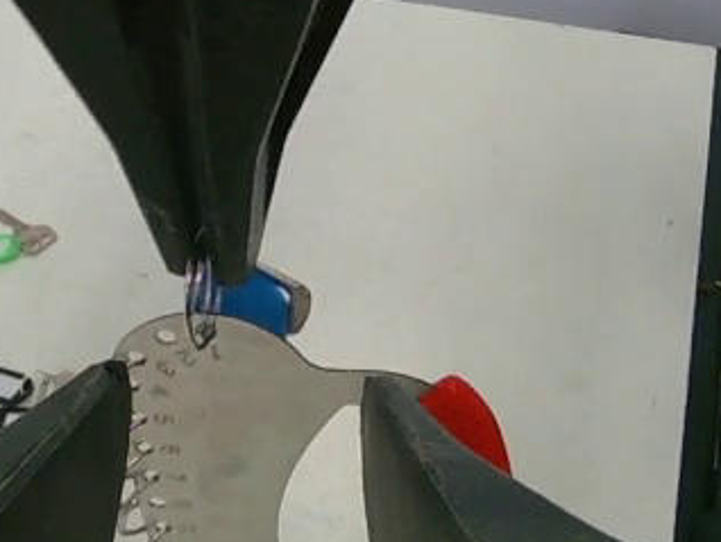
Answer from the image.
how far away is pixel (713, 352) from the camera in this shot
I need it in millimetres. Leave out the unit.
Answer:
508
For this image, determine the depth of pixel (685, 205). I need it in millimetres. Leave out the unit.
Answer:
581
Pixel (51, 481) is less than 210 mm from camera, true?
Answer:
yes
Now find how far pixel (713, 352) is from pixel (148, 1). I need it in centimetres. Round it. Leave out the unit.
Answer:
46
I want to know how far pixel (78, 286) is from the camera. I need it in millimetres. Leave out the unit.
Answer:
527
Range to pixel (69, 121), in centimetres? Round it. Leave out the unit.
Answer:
63
